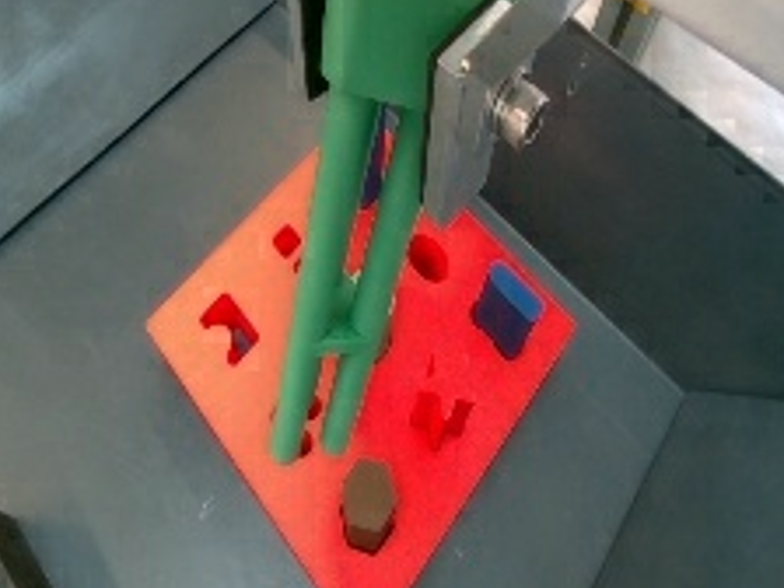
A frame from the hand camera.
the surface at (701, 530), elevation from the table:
4.1 centimetres
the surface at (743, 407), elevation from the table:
3.6 centimetres
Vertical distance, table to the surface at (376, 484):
10.0 centimetres
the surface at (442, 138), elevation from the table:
33.4 centimetres
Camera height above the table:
42.6 centimetres
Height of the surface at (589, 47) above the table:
13.9 centimetres
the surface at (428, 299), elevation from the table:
4.9 centimetres
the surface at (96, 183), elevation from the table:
0.0 centimetres
